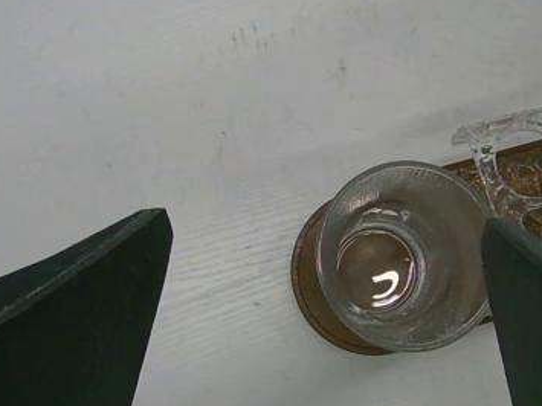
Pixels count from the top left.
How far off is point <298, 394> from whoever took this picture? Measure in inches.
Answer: 14.9 in.
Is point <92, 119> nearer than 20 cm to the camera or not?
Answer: No.
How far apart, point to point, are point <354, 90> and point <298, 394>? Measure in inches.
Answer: 8.0 in.
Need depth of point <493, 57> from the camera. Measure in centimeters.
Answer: 41.8 cm.
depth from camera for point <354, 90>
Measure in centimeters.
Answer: 41.5 cm.
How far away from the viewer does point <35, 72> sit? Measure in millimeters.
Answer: 421 mm.
